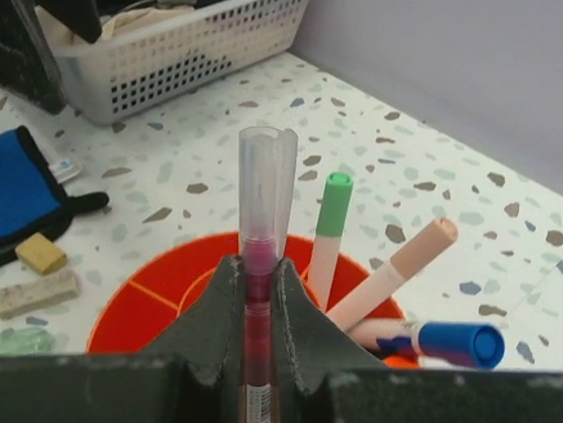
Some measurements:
Find the distance between pixel (101, 178) and the camera.
A) 68.4cm B) 45.4cm
-> B)
Taking depth into account, what's the distance between pixel (101, 178) and pixel (291, 317)?
A) 85.6cm B) 399.3cm C) 184.9cm D) 39.6cm
-> D)
Of pixel (196, 348) and pixel (512, 29), which lies nearer to the camera?
A) pixel (196, 348) B) pixel (512, 29)
-> A)
How far is pixel (4, 225) from me, looking through this camera?
A) 83.4cm B) 39.5cm C) 176.0cm
-> B)
Which one is closer to the lens, pixel (535, 161) or pixel (291, 317), in this image?
A) pixel (291, 317) B) pixel (535, 161)
-> A)
How far off is pixel (535, 161) from pixel (512, 29)?
A) 8.2cm B) 12.7cm C) 30.8cm D) 19.8cm
-> B)
